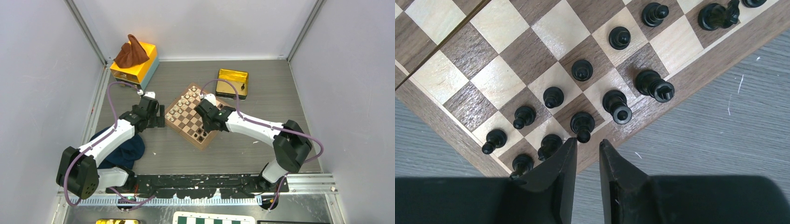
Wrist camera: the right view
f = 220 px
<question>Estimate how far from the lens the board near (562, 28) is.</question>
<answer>152 mm</answer>
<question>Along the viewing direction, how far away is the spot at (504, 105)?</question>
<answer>166 mm</answer>
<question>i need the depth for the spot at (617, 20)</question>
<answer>153 mm</answer>
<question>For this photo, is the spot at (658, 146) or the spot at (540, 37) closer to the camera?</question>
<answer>the spot at (540, 37)</answer>
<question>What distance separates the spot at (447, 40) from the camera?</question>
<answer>151 mm</answer>
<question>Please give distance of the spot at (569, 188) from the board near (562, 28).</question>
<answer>108 mm</answer>
